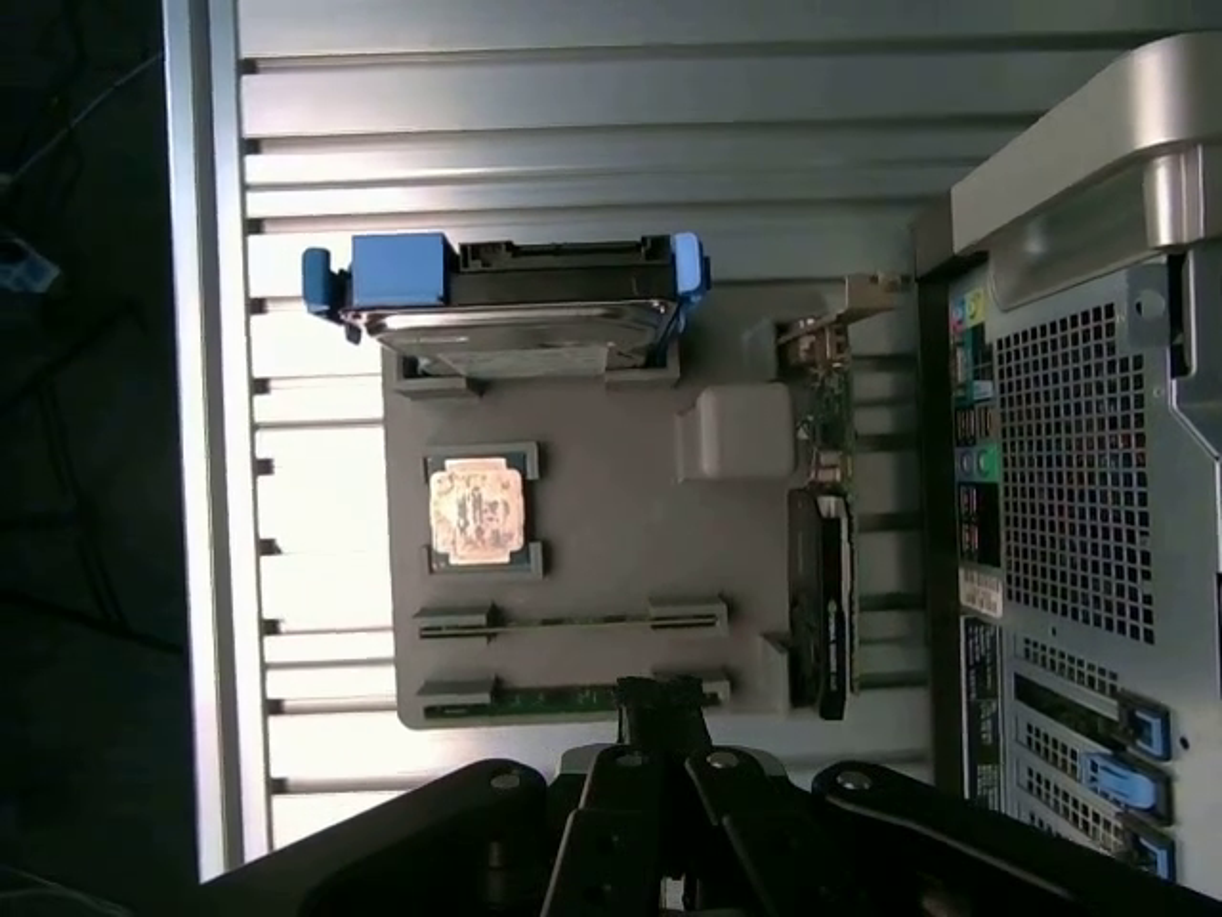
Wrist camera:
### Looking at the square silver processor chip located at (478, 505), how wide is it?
Just about 4.4cm.

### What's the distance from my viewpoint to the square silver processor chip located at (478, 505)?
About 35.1cm from the camera.

